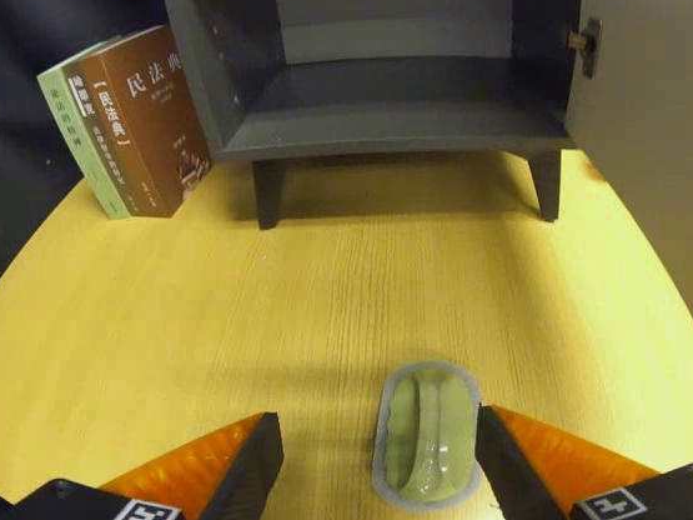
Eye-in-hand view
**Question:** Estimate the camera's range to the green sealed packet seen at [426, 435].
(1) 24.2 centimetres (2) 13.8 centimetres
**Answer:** 1

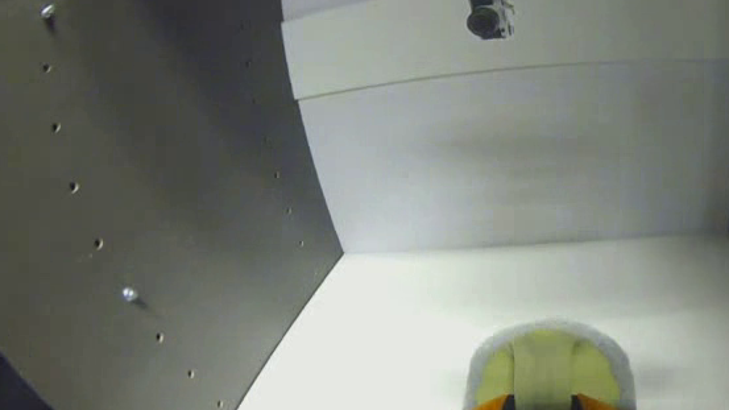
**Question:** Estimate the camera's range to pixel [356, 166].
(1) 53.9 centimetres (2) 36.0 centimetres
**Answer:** 2

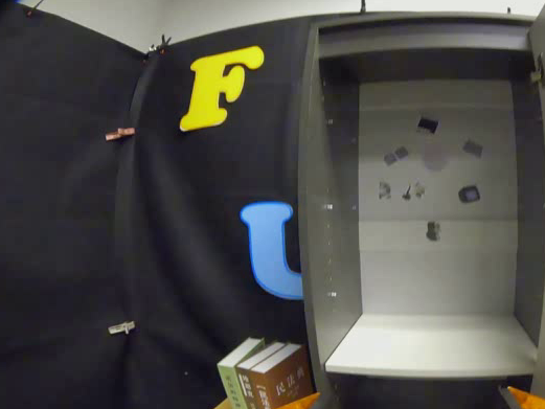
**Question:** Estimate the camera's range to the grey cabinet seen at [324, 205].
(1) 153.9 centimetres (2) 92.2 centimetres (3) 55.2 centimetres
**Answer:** 3

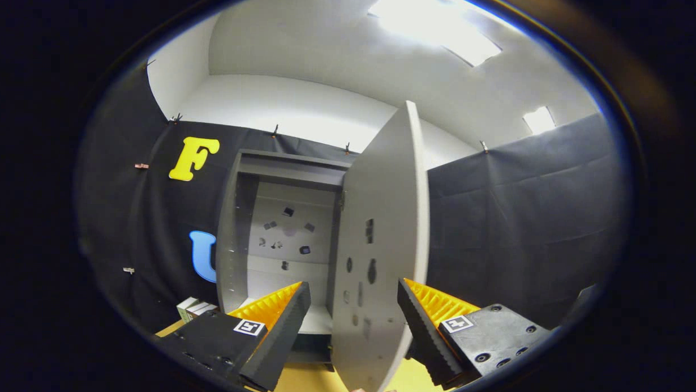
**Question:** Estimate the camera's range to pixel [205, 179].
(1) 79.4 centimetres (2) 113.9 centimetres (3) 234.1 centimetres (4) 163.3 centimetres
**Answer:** 1

